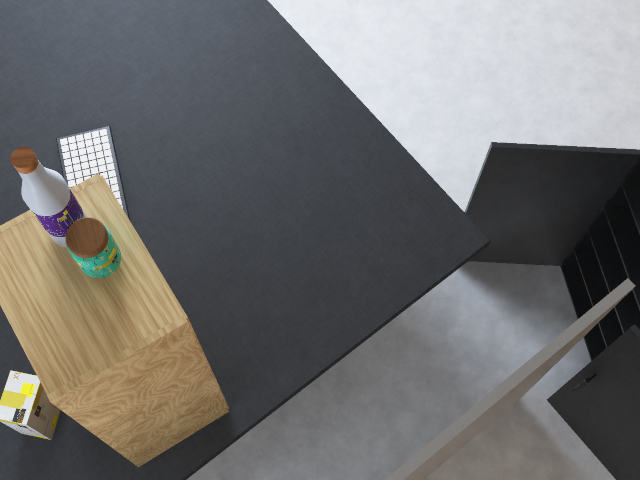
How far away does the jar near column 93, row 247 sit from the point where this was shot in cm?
121 cm
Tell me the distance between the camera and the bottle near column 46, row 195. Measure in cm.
117 cm
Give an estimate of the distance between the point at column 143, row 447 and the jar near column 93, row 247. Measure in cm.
64 cm
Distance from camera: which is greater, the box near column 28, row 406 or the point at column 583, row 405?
the point at column 583, row 405
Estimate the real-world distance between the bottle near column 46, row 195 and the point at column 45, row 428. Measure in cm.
80 cm
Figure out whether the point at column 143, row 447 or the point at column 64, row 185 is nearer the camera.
the point at column 64, row 185
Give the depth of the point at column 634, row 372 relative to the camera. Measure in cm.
198 cm
